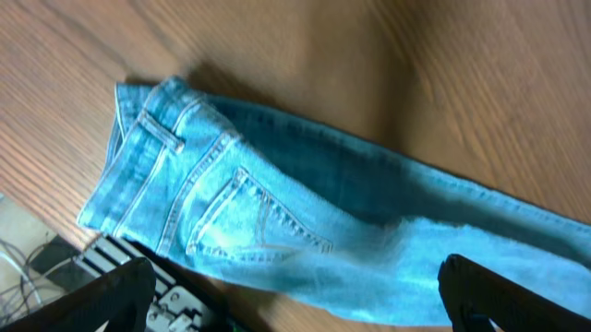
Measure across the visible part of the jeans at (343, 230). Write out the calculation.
Real span ~ 22.2 cm
Endpoints: (319, 306), (372, 144)
Apparent span = sqrt((372 - 319)**2 + (306 - 144)**2) = 170 px
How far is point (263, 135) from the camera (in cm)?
35.9
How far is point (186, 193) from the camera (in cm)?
29.6
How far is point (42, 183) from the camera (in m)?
0.343
